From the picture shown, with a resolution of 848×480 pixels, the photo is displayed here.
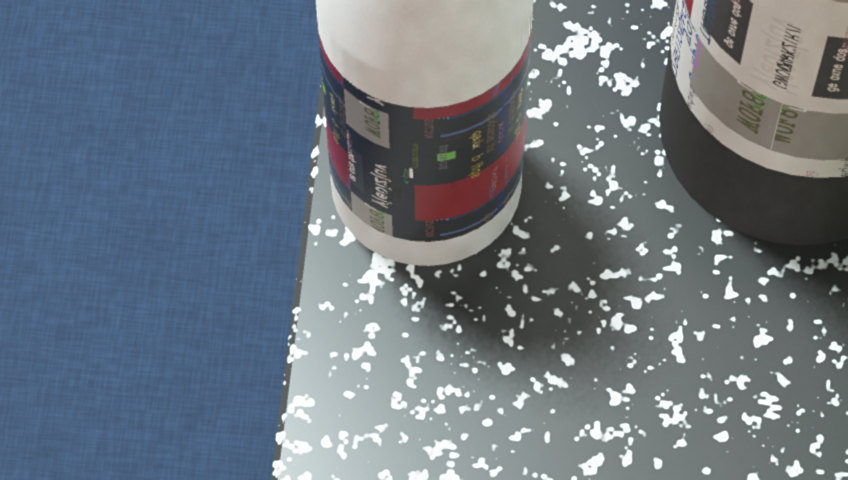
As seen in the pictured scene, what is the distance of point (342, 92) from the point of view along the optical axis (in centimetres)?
62.0

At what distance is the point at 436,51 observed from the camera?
0.590 metres

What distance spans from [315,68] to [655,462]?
1.024 m

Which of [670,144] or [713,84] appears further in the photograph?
[670,144]

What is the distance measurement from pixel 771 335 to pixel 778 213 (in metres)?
0.033

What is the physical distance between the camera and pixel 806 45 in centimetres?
59.7

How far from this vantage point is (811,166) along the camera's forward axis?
0.648 m

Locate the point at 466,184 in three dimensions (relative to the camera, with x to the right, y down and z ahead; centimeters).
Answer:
(1.1, -1.4, 64.8)

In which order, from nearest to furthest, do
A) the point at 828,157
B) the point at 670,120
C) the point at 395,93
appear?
the point at 395,93, the point at 828,157, the point at 670,120

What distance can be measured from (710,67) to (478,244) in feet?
0.288

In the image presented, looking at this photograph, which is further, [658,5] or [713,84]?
[658,5]

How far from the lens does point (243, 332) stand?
62.16 inches

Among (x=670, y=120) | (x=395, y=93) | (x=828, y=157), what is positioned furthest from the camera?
(x=670, y=120)

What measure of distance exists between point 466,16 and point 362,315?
122 millimetres

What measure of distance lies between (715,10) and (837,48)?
34 mm

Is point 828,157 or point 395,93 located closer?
point 395,93

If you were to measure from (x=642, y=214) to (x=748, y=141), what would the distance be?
5.5cm

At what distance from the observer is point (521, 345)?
0.676 meters

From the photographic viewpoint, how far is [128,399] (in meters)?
1.559

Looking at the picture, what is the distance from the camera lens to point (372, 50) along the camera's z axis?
59.3 centimetres

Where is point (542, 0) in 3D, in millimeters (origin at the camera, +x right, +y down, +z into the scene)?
(34, -69, 724)

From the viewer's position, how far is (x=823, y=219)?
67.6 cm

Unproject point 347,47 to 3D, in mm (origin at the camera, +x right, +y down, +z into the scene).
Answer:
(-18, -46, 598)
